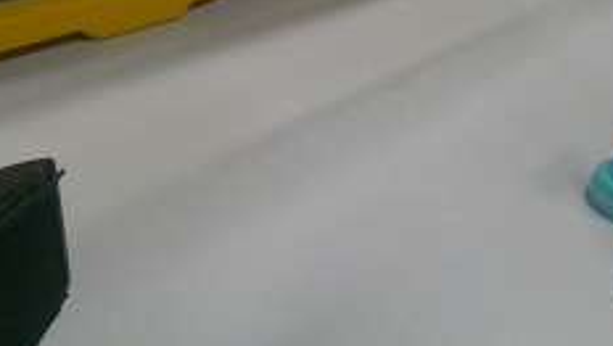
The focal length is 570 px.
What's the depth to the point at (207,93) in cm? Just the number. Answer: 25.8
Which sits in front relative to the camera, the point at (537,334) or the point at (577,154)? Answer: point at (537,334)
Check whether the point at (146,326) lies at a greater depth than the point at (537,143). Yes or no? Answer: No
